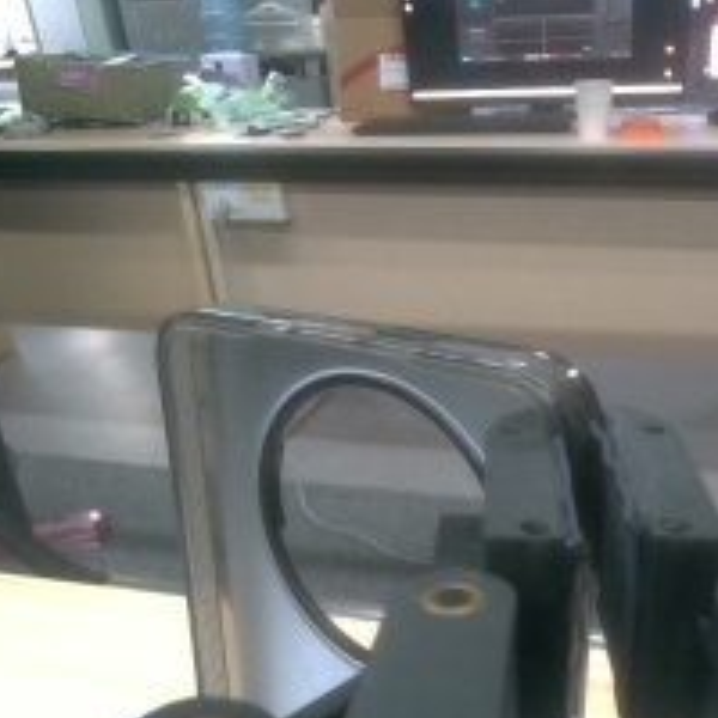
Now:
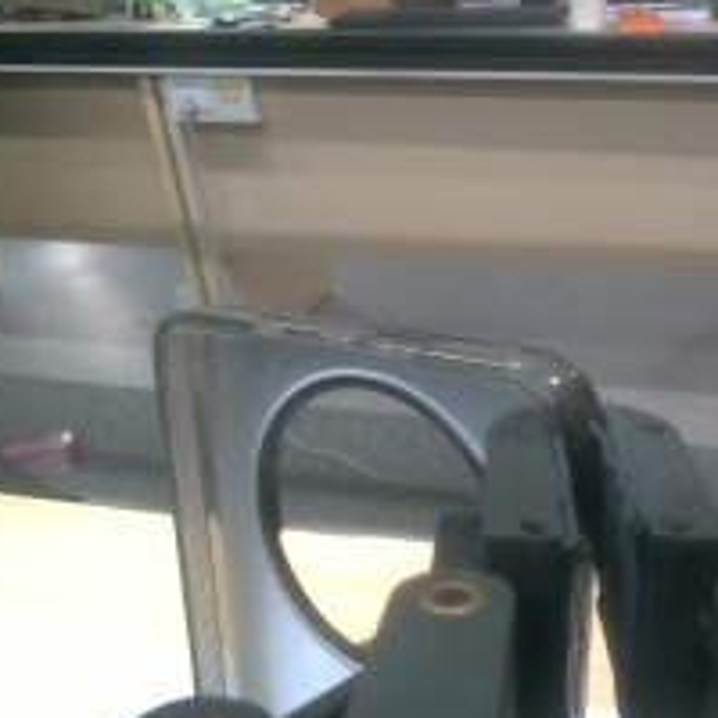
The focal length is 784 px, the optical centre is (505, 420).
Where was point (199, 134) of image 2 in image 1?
[230, 231]
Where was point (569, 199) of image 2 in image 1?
[577, 289]
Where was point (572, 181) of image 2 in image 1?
[581, 272]
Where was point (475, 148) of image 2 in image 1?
[489, 243]
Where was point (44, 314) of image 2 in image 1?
[73, 395]
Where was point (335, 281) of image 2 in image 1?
hidden
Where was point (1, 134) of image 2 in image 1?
[46, 231]
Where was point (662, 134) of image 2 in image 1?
[664, 230]
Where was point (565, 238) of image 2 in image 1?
[574, 325]
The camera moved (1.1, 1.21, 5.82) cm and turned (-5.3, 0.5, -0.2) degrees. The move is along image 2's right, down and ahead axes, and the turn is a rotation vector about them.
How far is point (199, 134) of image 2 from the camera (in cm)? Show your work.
Same point in image 1: (230, 231)
Lens distortion: small
With the camera's turn undone = (230, 231) rotated by (5.3, -0.5, 0.2) degrees = (215, 151)
Shift in y = 151 - 134 = 17 px
Pixels from centre = 151 - 420 = -269 px
Depth = (focal length × move down - pixels from centre × move ahead) / shift = (784 × 1.21 - (-269) × 5.82) / 17 = (948.64 - (-1565.58)) / 17 = 2514.22 / 17 = 147.9 cm
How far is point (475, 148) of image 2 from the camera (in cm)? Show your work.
Same point in image 1: (489, 243)
Lens distortion: small
With the camera's turn undone = (489, 243) rotated by (5.3, -0.5, 0.2) degrees = (482, 165)
Shift in y = 165 - 148 = 17 px
Pixels from centre = 165 - 420 = -255 px
Depth = (focal length × move down - pixels from centre × move ahead) / shift = (784 × 1.21 - (-255) × 5.82) / 17 = (948.64 - (-1484.1)) / 17 = 2432.74 / 17 = 143.1 cm
